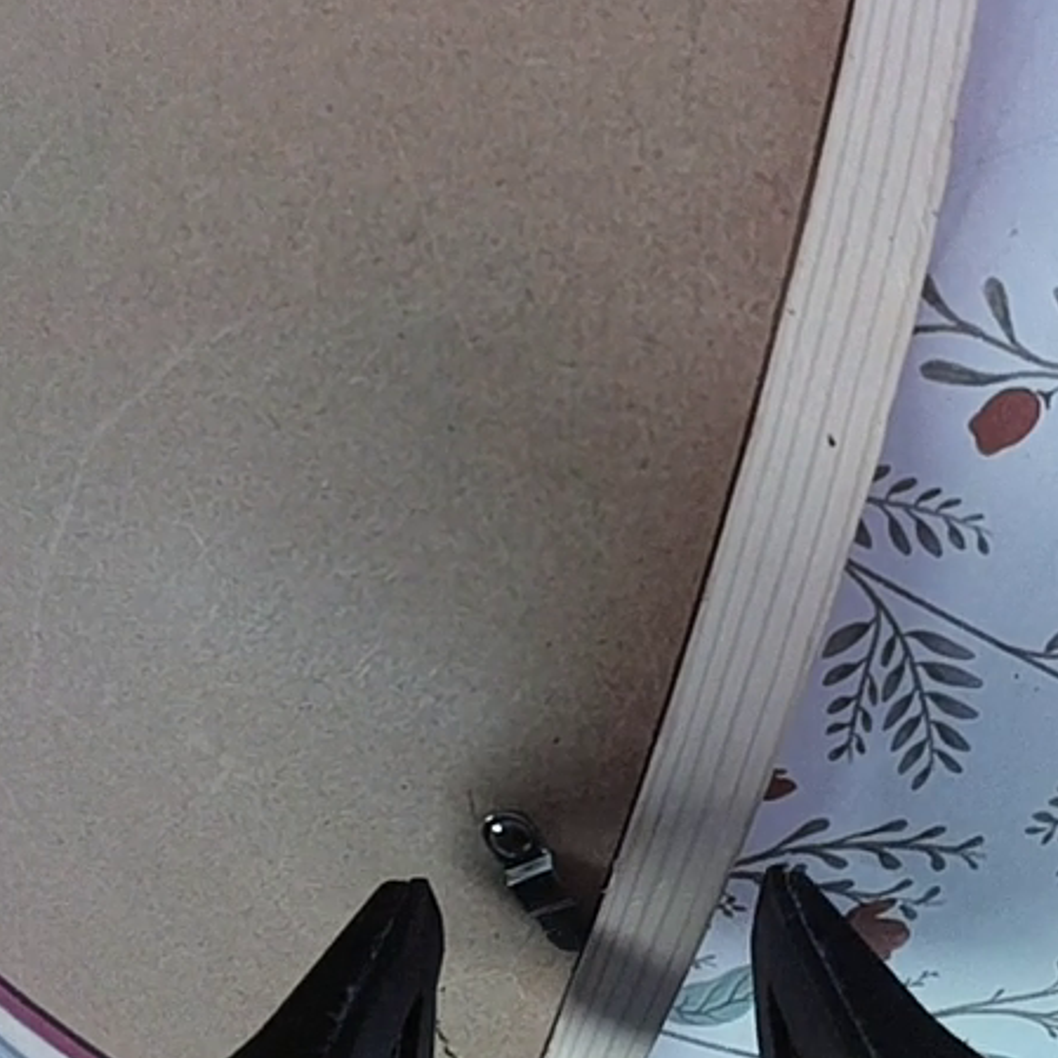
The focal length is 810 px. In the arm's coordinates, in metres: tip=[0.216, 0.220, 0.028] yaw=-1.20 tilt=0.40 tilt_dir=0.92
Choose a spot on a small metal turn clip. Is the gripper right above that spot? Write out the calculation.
Small metal turn clip: pixel (512, 837)
Going straight down, the gripper lands at: (596, 906)
Gap right in the picture ≈ -0.015 m
Gap up in the picture ≈ 0.004 m
Picture right, in the arm's axes = (cos(yaw), sin(yaw)) = (cos(-1.20), sin(-1.20)) = (0.362, -0.932)
Picture up, in the arm's axes = (-sin(yaw), cos(yaw)) = (0.932, 0.362)
Move = gap right × picture right + gap up × picture up = -0.015 × (0.362, -0.932) + 0.004 × (0.932, 0.362) = (-0.002, 0.015) m
Goal = tip + move = (0.216, 0.220) + (-0.002, 0.015) = (0.214, 0.235) m
Distance to move = √((-0.002)² + 0.015²) = 0.015 m
Lined up (within 0.02 m)? 0.015 < 0.02, so yes
